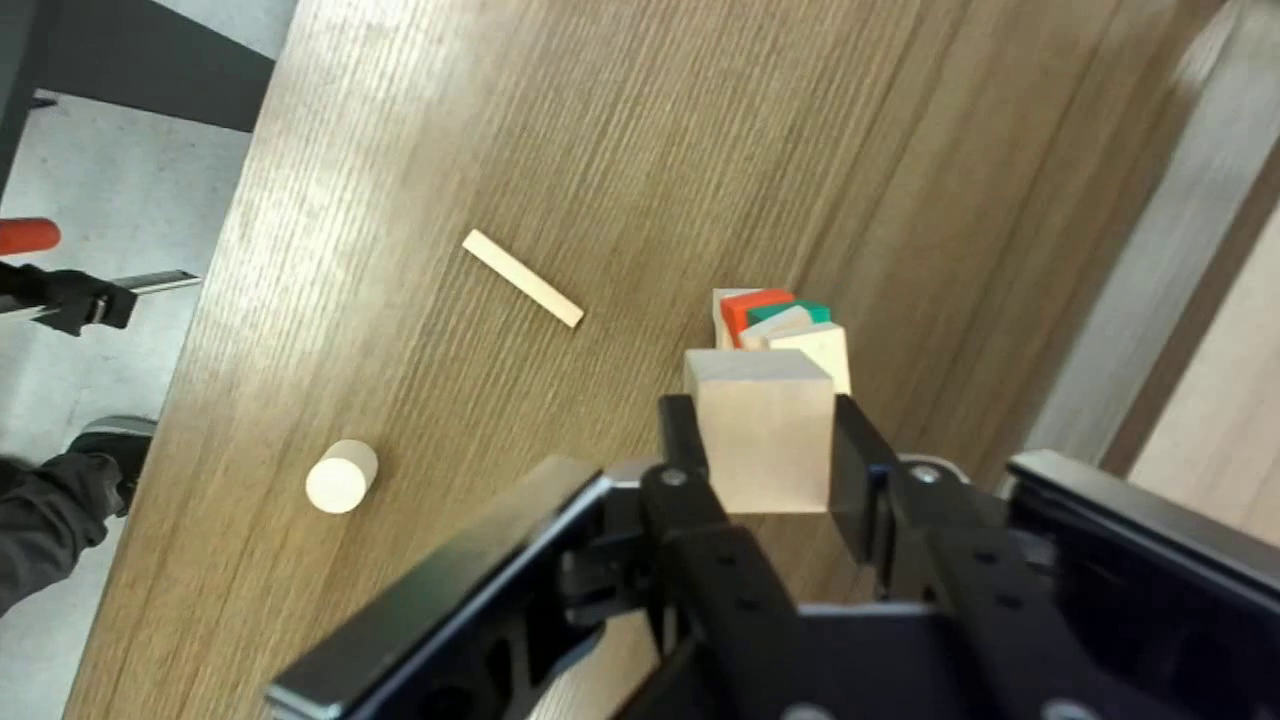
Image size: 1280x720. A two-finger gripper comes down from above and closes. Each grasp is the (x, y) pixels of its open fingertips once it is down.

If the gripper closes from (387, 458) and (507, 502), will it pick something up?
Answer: No

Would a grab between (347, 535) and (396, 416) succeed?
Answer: Yes

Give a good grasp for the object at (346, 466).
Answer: [[306, 443], [389, 494]]

